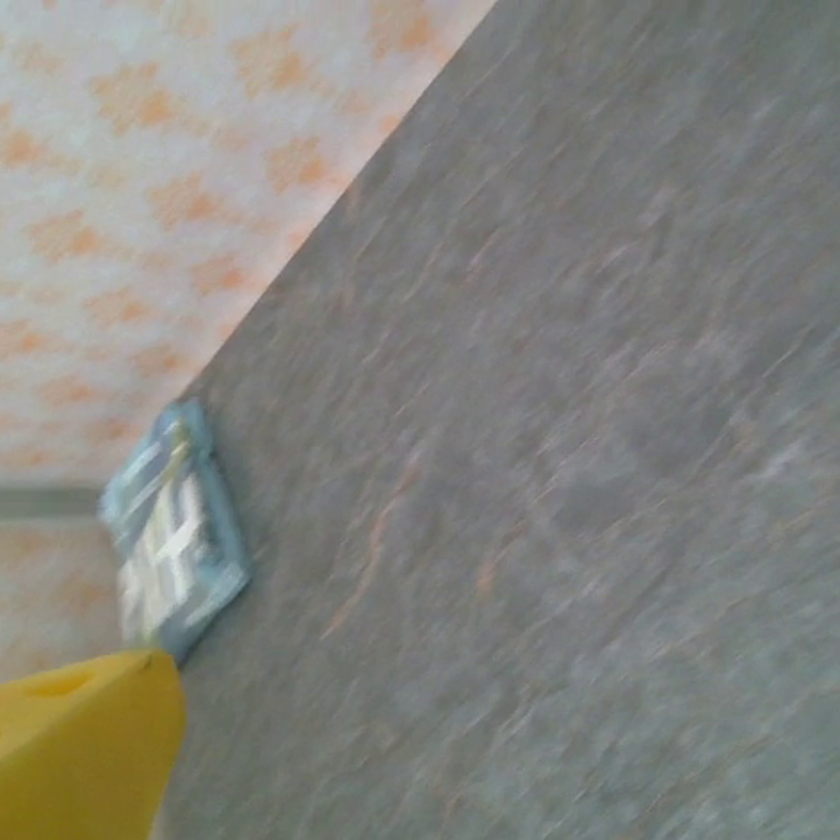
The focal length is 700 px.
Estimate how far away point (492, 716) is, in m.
0.438
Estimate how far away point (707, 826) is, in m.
0.344
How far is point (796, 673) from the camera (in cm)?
32.1
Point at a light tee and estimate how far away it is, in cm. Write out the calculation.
Pixel: (175, 531)
Edges: (153, 425), (194, 644)
Size in the image = sqrt((194 - 153)**2 + (644 - 425)**2) = 223 px
True size ~ 22.3 cm
Depth = focal length * true size / size in the image = 700 * 22.3 / 223 = 70.0 cm
